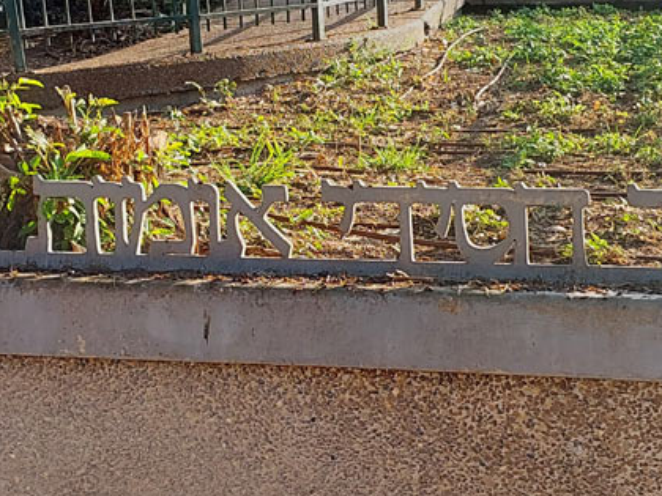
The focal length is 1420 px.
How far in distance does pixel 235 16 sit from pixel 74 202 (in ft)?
18.4

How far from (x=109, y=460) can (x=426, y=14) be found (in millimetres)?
7080

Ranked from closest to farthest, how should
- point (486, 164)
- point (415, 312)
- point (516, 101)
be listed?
1. point (415, 312)
2. point (486, 164)
3. point (516, 101)

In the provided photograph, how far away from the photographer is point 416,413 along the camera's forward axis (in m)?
3.53

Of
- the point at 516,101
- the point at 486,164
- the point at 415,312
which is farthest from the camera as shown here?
the point at 516,101

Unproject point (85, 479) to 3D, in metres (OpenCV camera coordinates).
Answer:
(-0.65, 0.61, 3.72)

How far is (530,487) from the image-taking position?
3500 millimetres

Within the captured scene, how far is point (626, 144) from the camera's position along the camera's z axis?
20.1ft

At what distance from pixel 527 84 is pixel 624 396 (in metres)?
4.62

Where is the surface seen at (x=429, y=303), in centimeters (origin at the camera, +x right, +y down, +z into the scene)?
(24, 13, 346)

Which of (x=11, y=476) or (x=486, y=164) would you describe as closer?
(x=11, y=476)

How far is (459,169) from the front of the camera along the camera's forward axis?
580cm

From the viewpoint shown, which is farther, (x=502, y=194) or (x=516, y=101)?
(x=516, y=101)

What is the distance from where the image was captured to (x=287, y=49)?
8.03 m

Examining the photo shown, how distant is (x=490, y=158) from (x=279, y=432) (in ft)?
8.75

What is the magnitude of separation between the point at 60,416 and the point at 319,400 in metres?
0.70

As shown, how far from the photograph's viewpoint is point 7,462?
375 cm

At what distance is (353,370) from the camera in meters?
3.53

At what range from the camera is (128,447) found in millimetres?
3684

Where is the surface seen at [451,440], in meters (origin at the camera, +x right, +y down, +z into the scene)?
(0.30, 0.48, 3.52)

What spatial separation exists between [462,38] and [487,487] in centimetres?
677

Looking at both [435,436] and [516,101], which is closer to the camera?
[435,436]

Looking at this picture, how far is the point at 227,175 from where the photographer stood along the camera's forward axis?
16.6ft
